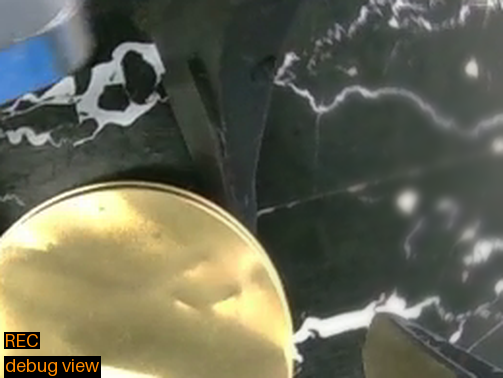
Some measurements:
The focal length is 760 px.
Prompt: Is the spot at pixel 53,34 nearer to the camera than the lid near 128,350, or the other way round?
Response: The spot at pixel 53,34.

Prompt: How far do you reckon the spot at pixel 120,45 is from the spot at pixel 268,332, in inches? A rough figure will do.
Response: 4 in.

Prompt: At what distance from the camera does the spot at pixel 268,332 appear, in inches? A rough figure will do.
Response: 7 in.

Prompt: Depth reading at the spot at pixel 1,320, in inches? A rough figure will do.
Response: 7 in.

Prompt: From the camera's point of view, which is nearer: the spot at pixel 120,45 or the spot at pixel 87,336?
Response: The spot at pixel 87,336.

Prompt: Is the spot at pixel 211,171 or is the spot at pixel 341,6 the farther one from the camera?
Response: The spot at pixel 341,6.

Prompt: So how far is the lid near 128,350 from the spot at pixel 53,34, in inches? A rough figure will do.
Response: 4 in.

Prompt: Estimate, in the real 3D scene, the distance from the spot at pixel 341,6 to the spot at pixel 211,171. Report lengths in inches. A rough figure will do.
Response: 3 in.

